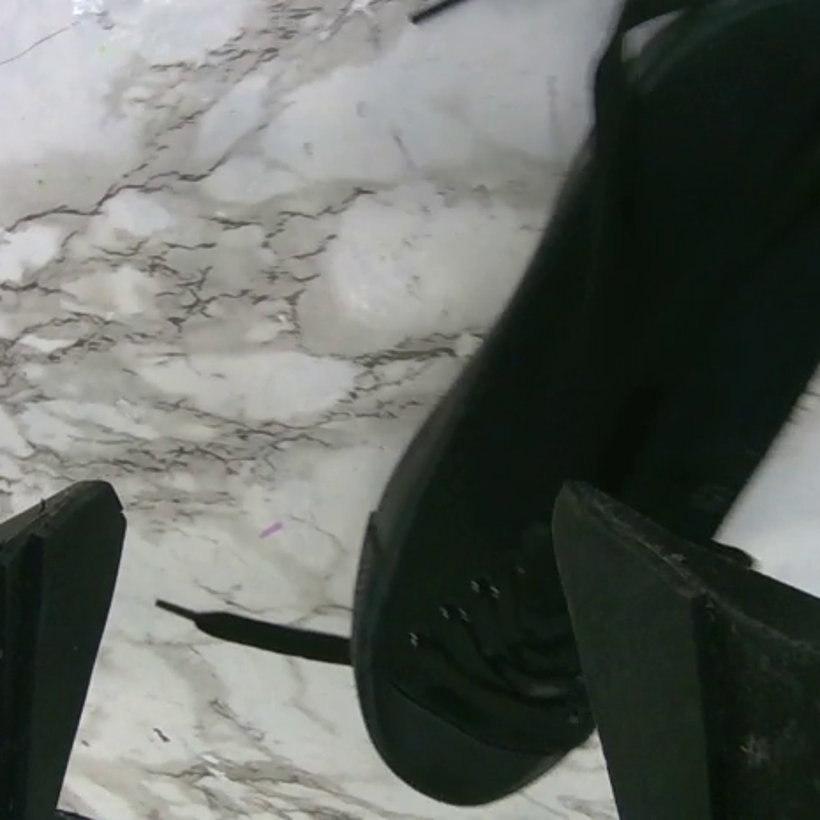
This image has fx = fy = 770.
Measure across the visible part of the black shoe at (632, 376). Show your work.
Physical size: about 6.8 cm
Edge pixels: (505, 314), (769, 444)
Size in the image = sqrt((769 - 505)^2 + (444 - 314)^2) = 294 px
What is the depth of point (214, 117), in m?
0.208
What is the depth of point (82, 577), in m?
0.130
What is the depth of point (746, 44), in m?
0.144
